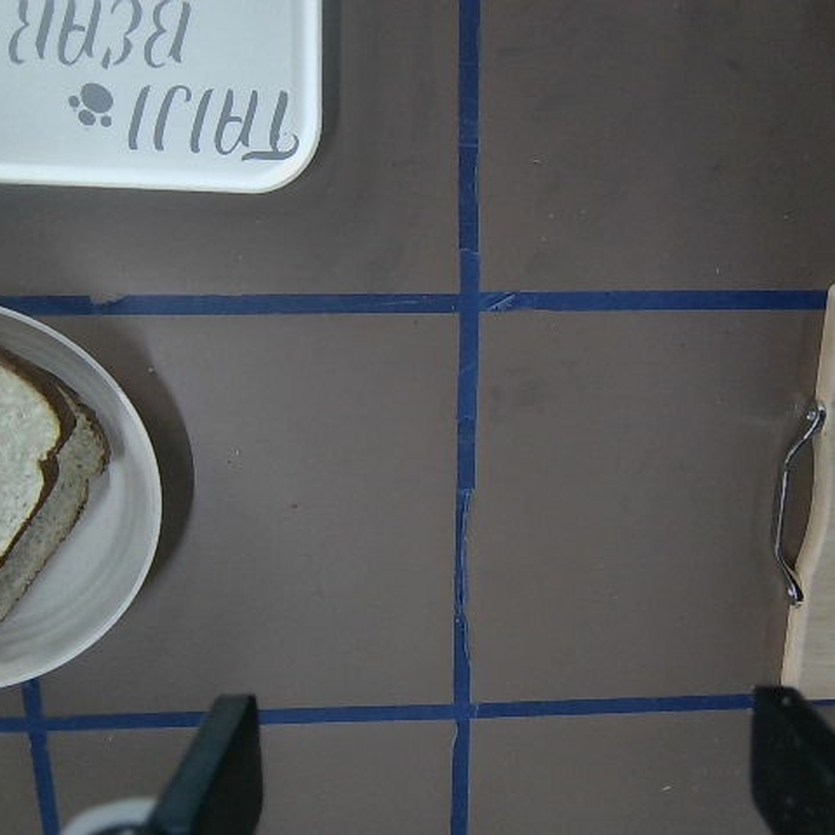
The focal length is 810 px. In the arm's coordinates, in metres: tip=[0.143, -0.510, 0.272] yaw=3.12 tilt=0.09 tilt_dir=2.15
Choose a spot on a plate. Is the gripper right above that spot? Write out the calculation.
Plate: pixel (86, 587)
Going straight down, the gripper lands at: (436, 429)
Gap right in the image ~ -0.187 m
Gap up in the image ~ -0.076 m
Image right, in the arm's axes = (cos(yaw), sin(yaw)) = (cos(3.12), sin(3.12)) = (-1.000, 0.022)
Image up, in the arm's axes = (-sin(yaw), cos(yaw)) = (-0.022, -1.000)
Move = gap right * image right + gap up * image up = -0.187 * (-1.000, 0.022) + (-0.076) * (-0.022, -1.000) = (0.189, 0.072) m
Goal = tip + move = (0.143, -0.510) + (0.189, 0.072) = (0.332, -0.438) m
Distance to move = sqrt(0.189**2 + 0.072**2) = 0.202 m
Lined up (within 0.02 m)? 0.202 >= 0.02, so no
